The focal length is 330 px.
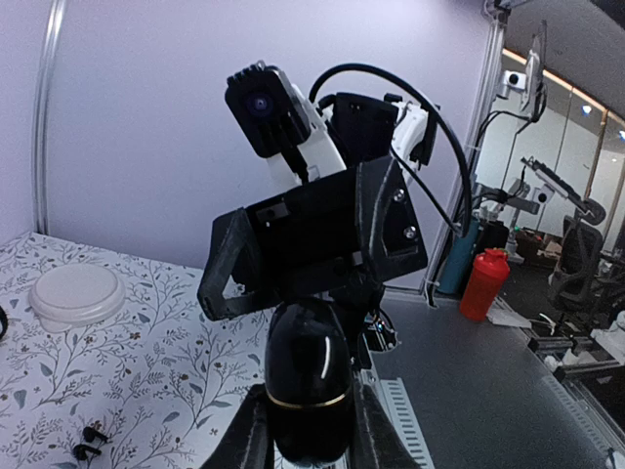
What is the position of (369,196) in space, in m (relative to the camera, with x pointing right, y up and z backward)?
(0.027, 0.015, -0.149)

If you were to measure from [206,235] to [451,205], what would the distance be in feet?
1.882

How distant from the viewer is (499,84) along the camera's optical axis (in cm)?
63.5

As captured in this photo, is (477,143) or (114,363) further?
(477,143)

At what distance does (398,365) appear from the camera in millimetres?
519

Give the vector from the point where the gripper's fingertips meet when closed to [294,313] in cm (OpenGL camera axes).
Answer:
(-0.5, 2.8, 0.0)

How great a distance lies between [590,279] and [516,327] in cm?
191.1

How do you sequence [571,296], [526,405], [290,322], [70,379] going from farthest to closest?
1. [571,296]
2. [526,405]
3. [70,379]
4. [290,322]

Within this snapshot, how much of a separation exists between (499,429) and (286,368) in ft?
1.660

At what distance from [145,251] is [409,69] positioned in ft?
2.418

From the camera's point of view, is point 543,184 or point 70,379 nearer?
point 70,379

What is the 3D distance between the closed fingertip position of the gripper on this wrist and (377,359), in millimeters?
481

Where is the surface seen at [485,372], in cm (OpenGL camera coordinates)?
(32.8, -26.5, -52.3)

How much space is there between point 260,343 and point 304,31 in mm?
600

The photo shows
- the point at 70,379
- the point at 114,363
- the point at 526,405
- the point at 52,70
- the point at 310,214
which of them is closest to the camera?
the point at 310,214

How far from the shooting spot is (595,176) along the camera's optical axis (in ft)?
11.415

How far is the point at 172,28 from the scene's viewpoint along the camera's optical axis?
22.89 inches

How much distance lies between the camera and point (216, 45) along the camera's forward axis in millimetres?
602

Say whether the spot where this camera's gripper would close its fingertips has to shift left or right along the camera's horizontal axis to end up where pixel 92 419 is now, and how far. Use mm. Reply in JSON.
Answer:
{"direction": "left", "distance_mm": 255}

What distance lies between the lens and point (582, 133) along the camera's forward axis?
3.406m

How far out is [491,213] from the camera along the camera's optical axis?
752 mm

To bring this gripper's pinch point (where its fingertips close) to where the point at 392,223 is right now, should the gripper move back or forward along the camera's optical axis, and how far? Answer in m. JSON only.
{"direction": "forward", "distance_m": 0.078}

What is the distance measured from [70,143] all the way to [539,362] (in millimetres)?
1191

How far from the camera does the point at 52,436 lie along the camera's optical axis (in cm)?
24.4

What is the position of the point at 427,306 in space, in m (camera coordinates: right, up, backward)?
(0.280, -0.181, -0.747)

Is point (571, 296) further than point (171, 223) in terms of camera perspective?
Yes

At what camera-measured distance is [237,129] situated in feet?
2.177
